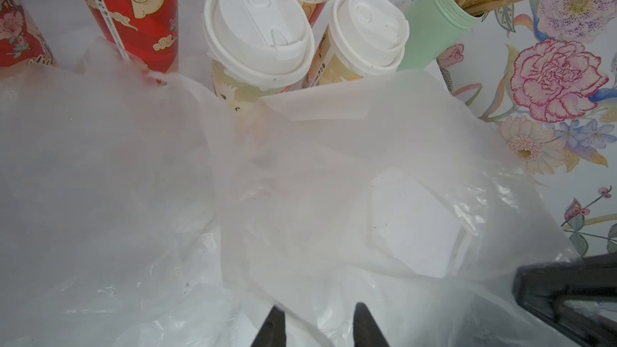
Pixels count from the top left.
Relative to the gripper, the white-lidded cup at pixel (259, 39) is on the left.
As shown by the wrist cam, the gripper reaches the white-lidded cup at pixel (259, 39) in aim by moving up.
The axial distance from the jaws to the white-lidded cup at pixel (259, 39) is 144 mm.
